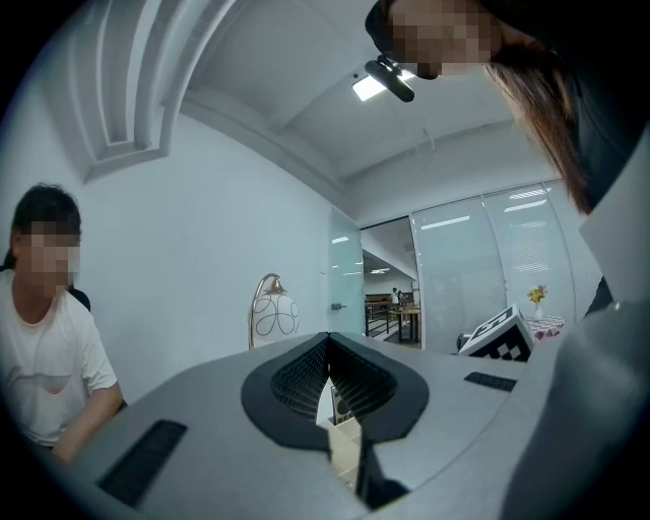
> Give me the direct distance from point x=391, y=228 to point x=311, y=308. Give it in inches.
Best guess: 82.1 in.
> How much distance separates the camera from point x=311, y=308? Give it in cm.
Roughly 158.4 cm.
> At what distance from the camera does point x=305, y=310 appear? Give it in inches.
The camera is 59.7 in from point x=305, y=310.
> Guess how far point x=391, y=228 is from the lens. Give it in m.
Somewhere near 2.698 m.
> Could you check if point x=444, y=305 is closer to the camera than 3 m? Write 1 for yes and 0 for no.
1
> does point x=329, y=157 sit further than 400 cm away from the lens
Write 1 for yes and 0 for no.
0
